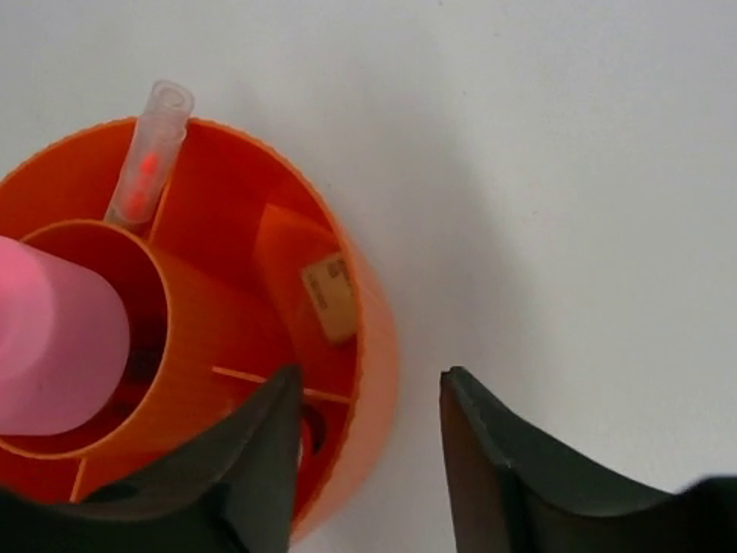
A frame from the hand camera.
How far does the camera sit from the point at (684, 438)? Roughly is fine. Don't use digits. twenty-two centimetres
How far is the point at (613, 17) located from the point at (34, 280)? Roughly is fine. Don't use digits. twenty-six centimetres
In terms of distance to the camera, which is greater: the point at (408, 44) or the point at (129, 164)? the point at (408, 44)
